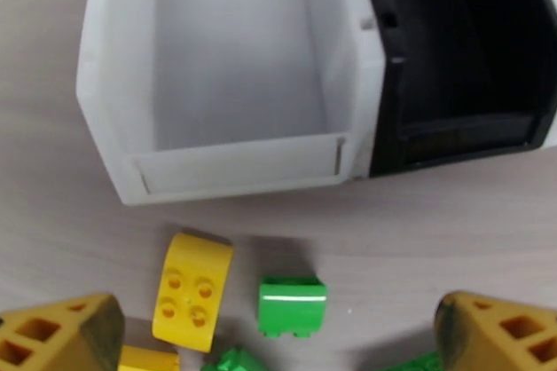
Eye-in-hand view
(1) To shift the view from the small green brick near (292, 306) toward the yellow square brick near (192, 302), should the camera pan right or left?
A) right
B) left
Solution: B
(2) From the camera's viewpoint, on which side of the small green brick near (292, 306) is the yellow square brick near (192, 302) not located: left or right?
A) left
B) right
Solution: B
